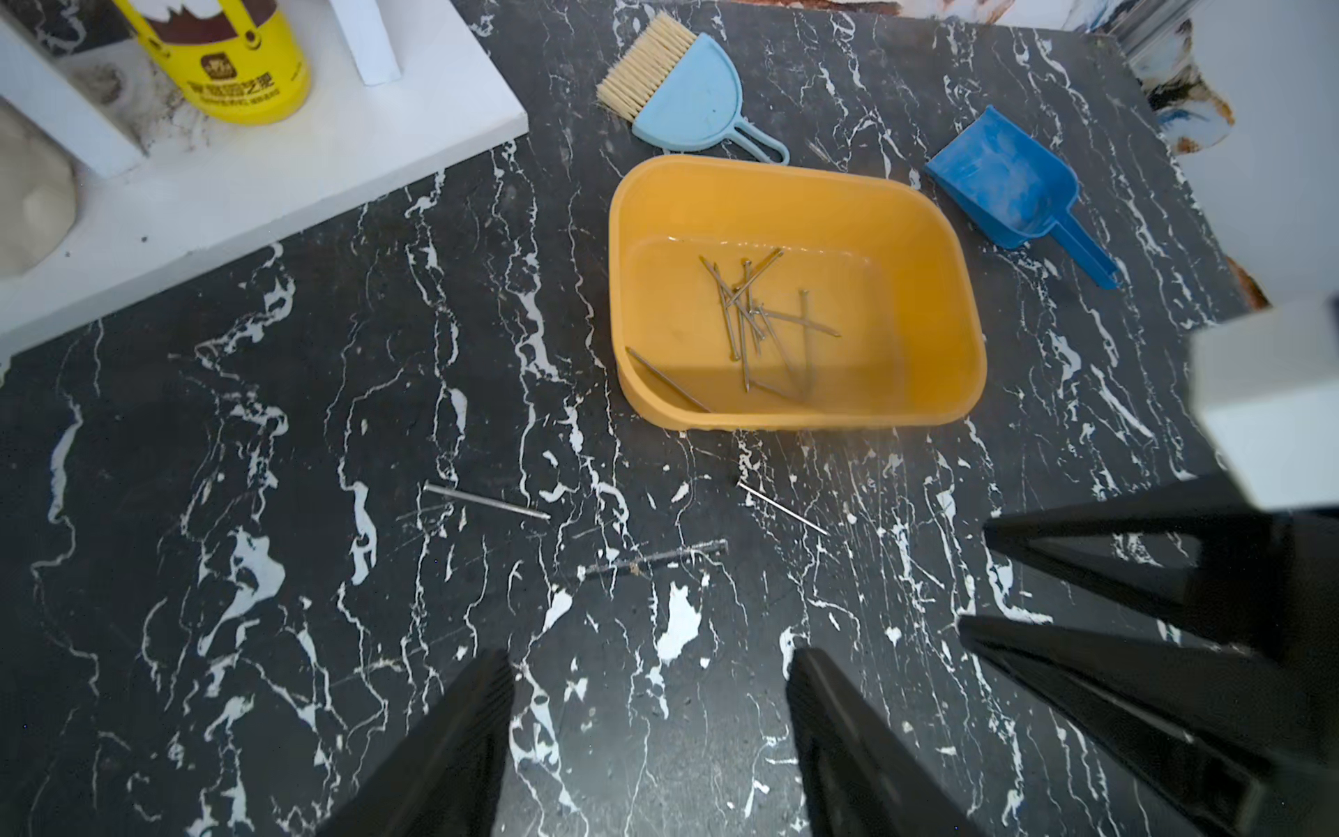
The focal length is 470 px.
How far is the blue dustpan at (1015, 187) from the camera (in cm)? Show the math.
True size ≈ 18.6 cm
Edge pixels: (963, 131), (1109, 289)
Size in the image = sqrt((1109 - 963)^2 + (289 - 131)^2) = 215 px
Distance from the camera = focal length * true size / size in the image = 470 * 18.6 / 215 = 40.7 cm
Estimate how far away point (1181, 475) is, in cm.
39.6
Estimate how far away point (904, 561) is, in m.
0.324
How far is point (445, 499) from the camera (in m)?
0.275
